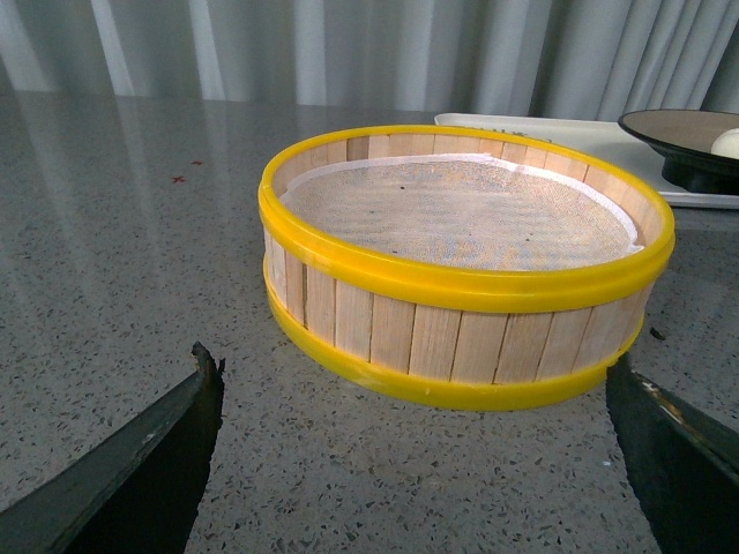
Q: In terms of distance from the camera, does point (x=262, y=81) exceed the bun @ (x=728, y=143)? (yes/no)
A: Yes
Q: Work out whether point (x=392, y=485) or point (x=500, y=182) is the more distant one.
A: point (x=500, y=182)
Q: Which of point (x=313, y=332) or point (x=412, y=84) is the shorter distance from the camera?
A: point (x=313, y=332)
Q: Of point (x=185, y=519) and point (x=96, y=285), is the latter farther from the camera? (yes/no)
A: Yes
